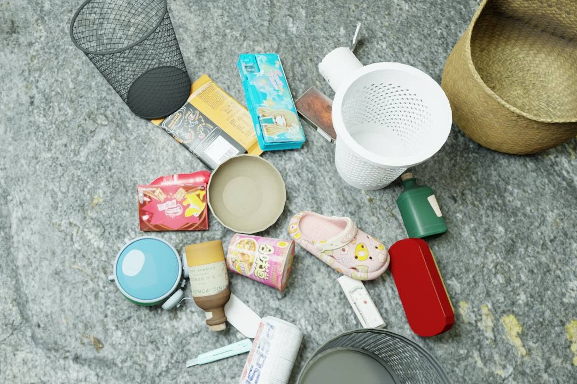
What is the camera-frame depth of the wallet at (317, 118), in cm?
102.9
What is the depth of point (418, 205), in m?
0.90
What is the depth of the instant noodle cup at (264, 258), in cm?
89.8
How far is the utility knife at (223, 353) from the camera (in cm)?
87.7
